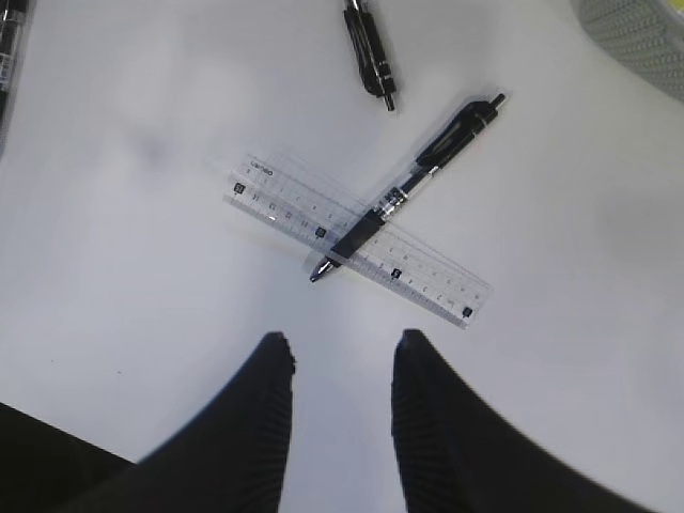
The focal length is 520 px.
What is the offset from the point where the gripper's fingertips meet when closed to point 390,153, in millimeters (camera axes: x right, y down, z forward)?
(27, -72, 174)

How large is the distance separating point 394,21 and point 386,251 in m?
0.126

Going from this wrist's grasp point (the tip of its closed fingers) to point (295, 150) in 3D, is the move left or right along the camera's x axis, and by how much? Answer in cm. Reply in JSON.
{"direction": "left", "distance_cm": 2.6}

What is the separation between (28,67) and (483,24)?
0.249 metres

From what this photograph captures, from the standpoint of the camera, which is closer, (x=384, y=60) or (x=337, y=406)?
(x=384, y=60)

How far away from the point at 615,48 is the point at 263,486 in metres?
0.275

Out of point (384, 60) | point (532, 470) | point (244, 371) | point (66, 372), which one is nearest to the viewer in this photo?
point (532, 470)

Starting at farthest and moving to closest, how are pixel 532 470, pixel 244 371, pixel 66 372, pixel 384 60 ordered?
pixel 66 372
pixel 384 60
pixel 244 371
pixel 532 470

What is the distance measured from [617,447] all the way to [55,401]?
341 millimetres

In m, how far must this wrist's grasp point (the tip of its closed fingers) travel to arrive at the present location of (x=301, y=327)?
0.192

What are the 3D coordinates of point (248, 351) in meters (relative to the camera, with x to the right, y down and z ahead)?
(-0.057, 0.068, 0.312)

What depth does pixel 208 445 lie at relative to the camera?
0.244 ft

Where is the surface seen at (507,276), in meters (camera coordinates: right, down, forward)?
(0.095, 0.023, 0.305)

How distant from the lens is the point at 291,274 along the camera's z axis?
0.305 meters

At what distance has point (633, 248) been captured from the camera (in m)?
0.303

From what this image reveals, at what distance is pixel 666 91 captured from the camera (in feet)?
0.925

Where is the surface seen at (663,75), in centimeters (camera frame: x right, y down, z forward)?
(15.5, -7.8, 25.6)

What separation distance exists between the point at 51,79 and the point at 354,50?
0.166 metres

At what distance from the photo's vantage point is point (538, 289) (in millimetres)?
306

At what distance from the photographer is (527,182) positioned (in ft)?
0.975

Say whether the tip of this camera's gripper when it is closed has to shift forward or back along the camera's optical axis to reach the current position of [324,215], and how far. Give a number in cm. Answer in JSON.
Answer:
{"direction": "forward", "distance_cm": 17.8}

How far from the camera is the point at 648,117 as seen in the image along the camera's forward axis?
0.956 feet

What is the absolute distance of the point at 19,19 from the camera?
0.281m

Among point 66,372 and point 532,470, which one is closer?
point 532,470

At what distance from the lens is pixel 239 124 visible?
0.292 metres

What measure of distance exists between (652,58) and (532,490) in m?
0.242
